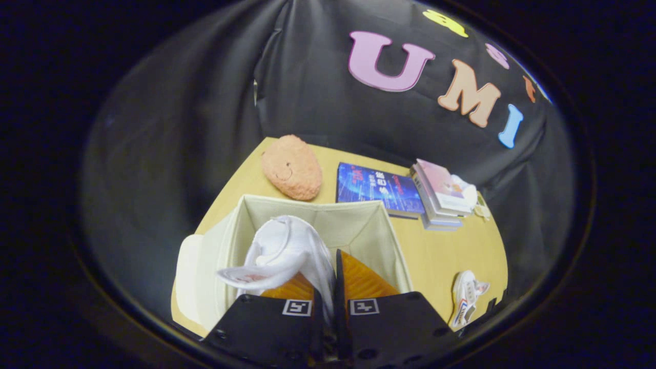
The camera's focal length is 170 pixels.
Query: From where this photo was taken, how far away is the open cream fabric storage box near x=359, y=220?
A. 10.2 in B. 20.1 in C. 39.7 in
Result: A. 10.2 in
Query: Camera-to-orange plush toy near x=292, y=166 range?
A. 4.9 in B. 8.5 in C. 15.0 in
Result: C. 15.0 in
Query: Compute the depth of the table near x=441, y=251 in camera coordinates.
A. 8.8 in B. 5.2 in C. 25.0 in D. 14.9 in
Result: D. 14.9 in
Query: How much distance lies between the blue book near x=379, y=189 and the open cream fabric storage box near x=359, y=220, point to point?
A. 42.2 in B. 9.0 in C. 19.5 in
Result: B. 9.0 in
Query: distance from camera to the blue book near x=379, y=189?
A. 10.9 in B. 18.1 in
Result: B. 18.1 in
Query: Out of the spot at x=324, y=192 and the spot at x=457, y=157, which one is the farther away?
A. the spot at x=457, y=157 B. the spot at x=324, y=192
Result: A. the spot at x=457, y=157
